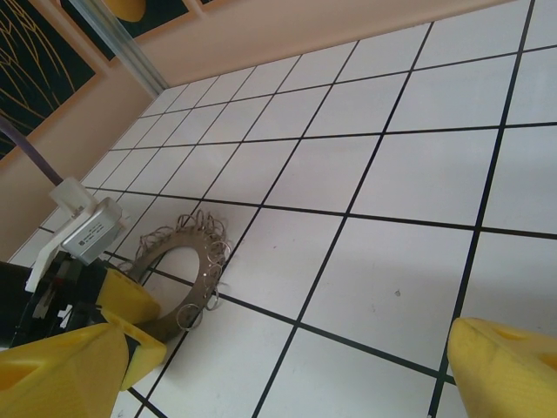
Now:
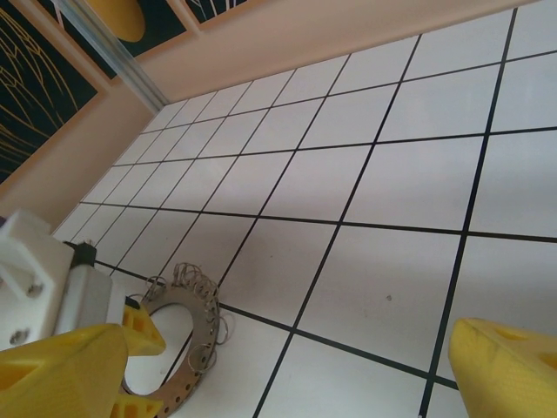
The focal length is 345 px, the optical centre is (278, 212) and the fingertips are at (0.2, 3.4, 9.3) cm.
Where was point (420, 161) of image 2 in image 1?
[431, 153]
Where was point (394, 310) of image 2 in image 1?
[403, 306]
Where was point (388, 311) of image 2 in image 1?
[397, 307]
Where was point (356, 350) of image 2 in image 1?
[363, 346]
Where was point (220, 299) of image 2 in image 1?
[220, 289]
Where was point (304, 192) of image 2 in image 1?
[309, 181]
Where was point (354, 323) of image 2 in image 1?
[361, 318]
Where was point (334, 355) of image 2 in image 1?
[340, 351]
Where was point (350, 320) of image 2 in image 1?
[357, 314]
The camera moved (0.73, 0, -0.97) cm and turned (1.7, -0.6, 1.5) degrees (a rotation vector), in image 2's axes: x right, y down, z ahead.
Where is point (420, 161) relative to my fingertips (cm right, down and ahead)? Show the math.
Same point in image 1: (431, 153)
Lens distortion: small
With the camera's turn undone = (431, 153) rotated by (-1.7, 0.6, -1.5) degrees = (433, 159)
Parallax in x = 433 - 420 = 13 px
Pixels from centre = 433 - 278 = 155 px
Depth = (focal length * move right - pixels from centre * move ahead) / parallax = (345 * 0.73 - 155 * (-0.97)) / 13 = (251.85 - (-150.35)) / 13 = 402.2 / 13 = 30.9 cm
Right of the camera ~ 12.9 cm
Down from the camera ~ -4.6 cm
Offset = (right, down, depth) - fingertips = (12.9, -4.6, 30.9) - (0.2, 3.4, 9.3) = (12.7, -8.0, 21.6) cm
If I closed now, would that point be between the fingertips? no
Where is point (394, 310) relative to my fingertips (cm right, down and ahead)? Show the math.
Same point in image 1: (403, 306)
Lens distortion: small
With the camera's turn undone = (403, 306) rotated by (-1.7, 0.6, -1.5) degrees = (411, 314)
Parallax in x = 411 - 394 = 17 px
Pixels from centre = 411 - 278 = 133 px
Depth = (focal length * move right - pixels from centre * move ahead) / parallax = (345 * 0.73 - 133 * (-0.97)) / 17 = (251.85 - (-129.01)) / 17 = 380.86 / 17 = 22.4 cm
Right of the camera = (x - centre x) * depth / focal length = (394 - 278) * 22.4 / 345 = 7.5 cm
Down from the camera = (y - centre y) * depth / focal length = (310 - 212) * 22.4 / 345 = 6.4 cm
Offset = (right, down, depth) - fingertips = (7.5, 6.4, 22.4) - (0.2, 3.4, 9.3) = (7.3, 3.0, 13.1) cm
If I closed now, would that point be between the fingertips? no
